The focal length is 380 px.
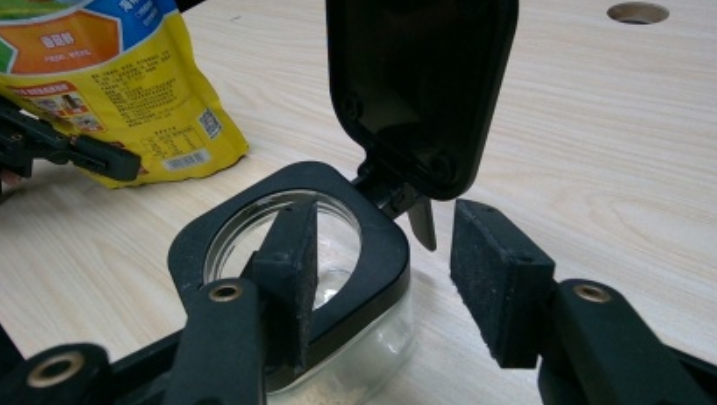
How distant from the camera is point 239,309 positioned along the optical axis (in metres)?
0.064

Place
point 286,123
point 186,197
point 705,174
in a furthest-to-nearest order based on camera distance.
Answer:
1. point 286,123
2. point 186,197
3. point 705,174

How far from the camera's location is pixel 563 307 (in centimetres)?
6.6

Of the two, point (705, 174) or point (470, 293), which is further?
point (705, 174)

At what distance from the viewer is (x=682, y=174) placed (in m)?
0.232

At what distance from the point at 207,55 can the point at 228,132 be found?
215mm

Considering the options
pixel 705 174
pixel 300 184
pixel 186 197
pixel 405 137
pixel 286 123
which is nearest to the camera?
pixel 405 137

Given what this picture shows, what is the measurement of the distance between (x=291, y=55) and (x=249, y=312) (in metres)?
0.395

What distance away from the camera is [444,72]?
0.103 metres

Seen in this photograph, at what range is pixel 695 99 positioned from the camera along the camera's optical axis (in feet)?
0.903

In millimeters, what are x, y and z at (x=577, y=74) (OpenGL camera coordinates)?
(181, 106, -315)

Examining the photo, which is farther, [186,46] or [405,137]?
[186,46]

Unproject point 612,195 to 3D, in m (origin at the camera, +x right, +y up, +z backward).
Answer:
(0.153, 0.004, -0.230)

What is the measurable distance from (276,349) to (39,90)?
0.246 metres

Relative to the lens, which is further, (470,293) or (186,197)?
(186,197)

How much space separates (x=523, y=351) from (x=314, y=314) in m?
0.061

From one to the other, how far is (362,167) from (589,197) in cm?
16.0

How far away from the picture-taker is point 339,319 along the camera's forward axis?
4.48 inches

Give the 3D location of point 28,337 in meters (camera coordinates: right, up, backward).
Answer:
(-0.195, -0.080, -0.221)

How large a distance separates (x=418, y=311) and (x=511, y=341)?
126mm

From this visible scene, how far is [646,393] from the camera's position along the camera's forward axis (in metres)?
0.048

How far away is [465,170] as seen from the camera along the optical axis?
112mm

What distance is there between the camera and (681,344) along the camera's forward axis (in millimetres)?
170
